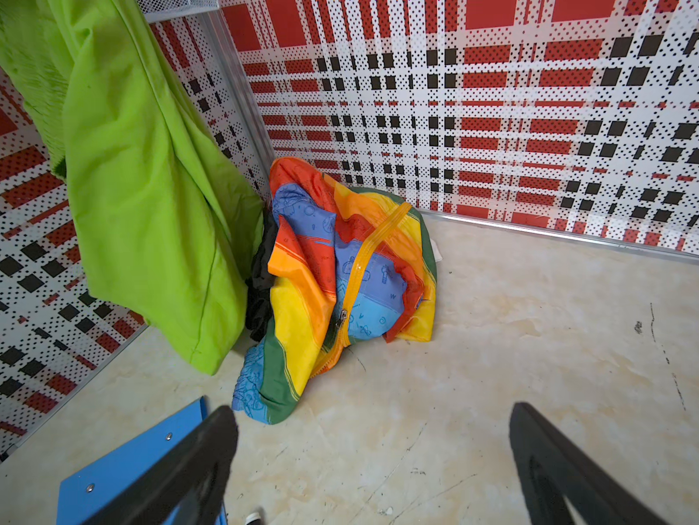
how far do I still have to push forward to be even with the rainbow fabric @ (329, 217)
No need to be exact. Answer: 29 centimeters
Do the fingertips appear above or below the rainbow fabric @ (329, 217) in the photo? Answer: below
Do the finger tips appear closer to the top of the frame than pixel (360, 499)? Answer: yes
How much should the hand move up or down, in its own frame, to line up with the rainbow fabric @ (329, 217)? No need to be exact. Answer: down by 4 centimeters
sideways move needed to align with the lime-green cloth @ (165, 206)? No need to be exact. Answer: left by 21 centimeters
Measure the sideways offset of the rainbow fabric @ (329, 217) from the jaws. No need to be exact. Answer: left by 5 centimeters
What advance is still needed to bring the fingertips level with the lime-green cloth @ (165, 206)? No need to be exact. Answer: 22 centimeters
